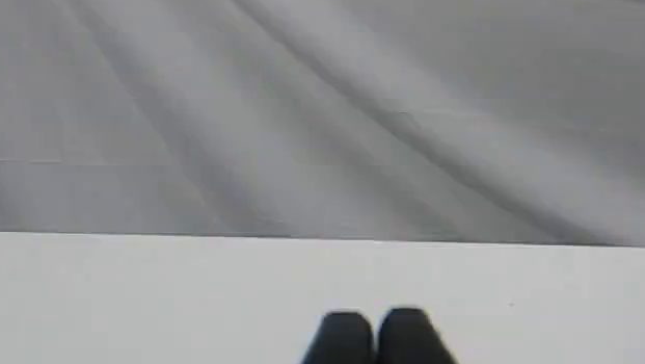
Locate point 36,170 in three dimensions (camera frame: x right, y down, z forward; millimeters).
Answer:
(-378, -16, 1264)

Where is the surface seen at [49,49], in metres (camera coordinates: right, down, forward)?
(-0.346, -0.169, 1.206)

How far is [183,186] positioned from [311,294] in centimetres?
63.5

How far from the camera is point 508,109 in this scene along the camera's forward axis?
1.20 m

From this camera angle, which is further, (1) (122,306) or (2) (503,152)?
(2) (503,152)

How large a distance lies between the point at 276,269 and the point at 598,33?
63.9 centimetres

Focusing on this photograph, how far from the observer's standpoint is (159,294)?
660 mm

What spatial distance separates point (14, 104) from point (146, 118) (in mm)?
174

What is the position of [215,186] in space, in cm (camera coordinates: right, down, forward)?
(-14.2, 0.6, 124.9)

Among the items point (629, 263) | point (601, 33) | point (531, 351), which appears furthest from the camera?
point (601, 33)

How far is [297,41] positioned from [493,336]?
2.185 ft

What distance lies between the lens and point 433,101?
1.20 m

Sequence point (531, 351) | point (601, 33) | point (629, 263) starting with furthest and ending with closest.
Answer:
point (601, 33)
point (629, 263)
point (531, 351)

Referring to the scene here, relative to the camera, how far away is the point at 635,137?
3.934 feet

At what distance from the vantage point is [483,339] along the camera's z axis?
581 mm

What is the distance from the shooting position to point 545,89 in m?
1.18

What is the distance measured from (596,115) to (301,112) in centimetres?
38.0

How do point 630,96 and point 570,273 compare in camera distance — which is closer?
point 570,273

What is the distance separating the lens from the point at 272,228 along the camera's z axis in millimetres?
1264

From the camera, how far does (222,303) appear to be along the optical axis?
0.65 m

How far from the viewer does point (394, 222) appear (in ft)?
4.14

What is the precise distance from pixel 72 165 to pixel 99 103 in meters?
0.10

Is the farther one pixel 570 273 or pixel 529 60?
pixel 529 60
